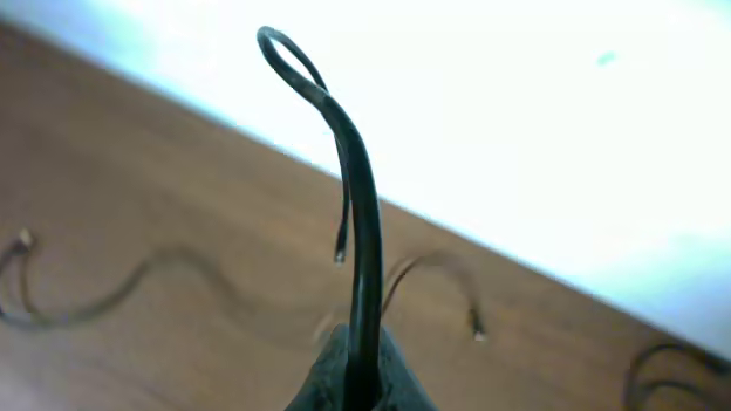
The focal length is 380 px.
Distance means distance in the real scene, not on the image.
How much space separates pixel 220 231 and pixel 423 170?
0.955ft

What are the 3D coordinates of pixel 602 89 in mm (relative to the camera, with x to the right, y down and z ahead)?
(209, -102, 332)

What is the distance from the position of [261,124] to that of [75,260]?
311mm

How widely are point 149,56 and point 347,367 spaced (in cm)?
67.5

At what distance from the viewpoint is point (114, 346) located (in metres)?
0.437

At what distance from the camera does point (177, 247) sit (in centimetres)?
50.2

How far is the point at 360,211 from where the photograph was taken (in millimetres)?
89

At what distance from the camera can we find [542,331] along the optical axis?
0.526m

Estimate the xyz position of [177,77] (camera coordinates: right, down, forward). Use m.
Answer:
(-0.301, -0.205, 0.603)

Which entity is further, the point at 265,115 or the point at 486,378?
the point at 265,115

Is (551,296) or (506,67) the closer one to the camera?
(506,67)

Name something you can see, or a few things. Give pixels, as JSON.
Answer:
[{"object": "black cable", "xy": [367, 246]}]

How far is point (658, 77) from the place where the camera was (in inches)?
12.03

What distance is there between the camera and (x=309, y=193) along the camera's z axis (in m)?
0.571

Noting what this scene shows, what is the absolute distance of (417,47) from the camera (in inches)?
14.87

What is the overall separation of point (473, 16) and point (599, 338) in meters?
0.472

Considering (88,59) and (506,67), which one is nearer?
(506,67)

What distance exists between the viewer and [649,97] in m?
0.321
